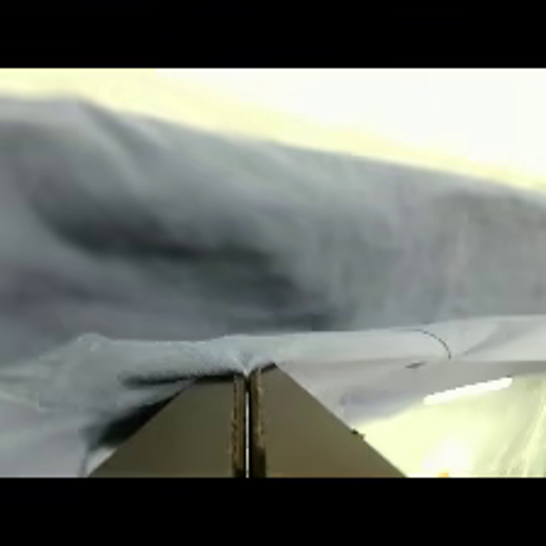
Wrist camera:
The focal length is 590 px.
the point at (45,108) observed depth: 212 mm
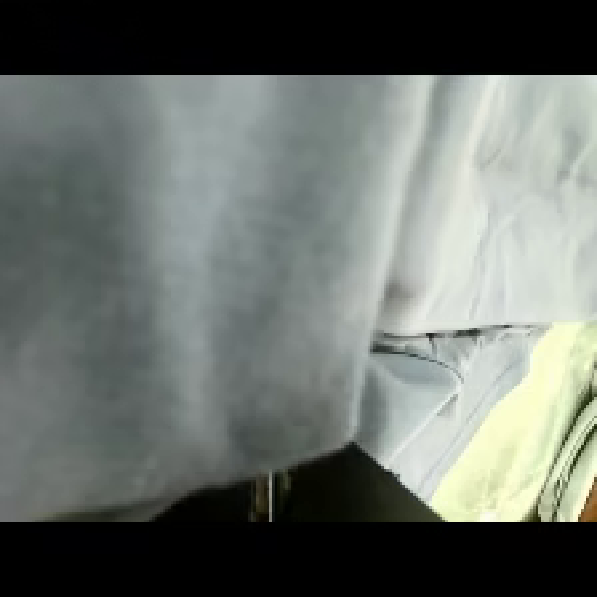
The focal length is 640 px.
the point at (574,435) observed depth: 582 mm
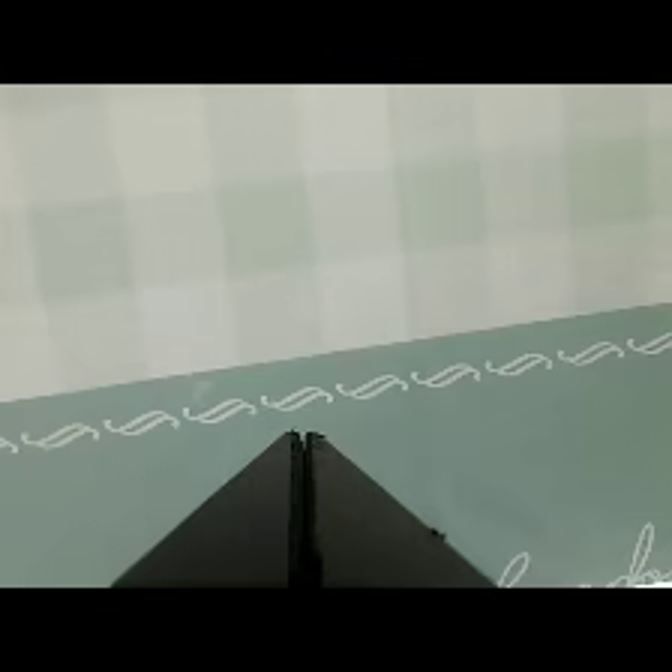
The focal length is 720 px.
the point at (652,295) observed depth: 346 mm
